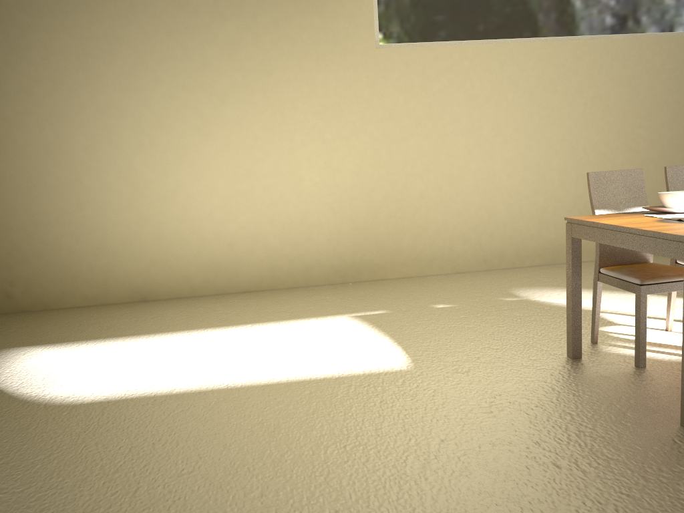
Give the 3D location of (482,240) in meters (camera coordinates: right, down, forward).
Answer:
(1.41, -0.16, 5.95)

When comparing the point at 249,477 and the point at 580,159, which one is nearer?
the point at 249,477

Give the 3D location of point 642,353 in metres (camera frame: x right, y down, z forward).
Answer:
(1.57, 0.51, 3.10)

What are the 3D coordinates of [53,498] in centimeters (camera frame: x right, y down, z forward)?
(-107, 90, 220)

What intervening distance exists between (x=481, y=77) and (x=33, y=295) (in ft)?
15.3

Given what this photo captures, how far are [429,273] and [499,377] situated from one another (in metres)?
2.85

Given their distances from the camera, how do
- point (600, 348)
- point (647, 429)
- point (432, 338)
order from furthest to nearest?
point (432, 338), point (600, 348), point (647, 429)

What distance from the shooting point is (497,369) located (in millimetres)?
3227

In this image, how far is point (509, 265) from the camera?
6.02 m

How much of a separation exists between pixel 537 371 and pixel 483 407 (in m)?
0.57

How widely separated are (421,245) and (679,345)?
2779mm

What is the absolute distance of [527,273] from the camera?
18.8ft

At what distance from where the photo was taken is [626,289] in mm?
3163

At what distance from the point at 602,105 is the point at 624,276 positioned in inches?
132

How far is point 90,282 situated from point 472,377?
387 centimetres

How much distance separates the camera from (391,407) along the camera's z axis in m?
2.82

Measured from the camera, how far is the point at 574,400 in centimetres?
276

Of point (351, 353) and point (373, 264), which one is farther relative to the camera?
point (373, 264)

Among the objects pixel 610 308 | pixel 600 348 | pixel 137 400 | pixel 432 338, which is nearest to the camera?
pixel 137 400

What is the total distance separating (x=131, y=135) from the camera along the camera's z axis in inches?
211

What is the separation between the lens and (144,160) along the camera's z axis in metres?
5.41

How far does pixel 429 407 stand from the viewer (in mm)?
2788

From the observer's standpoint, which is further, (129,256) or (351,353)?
(129,256)
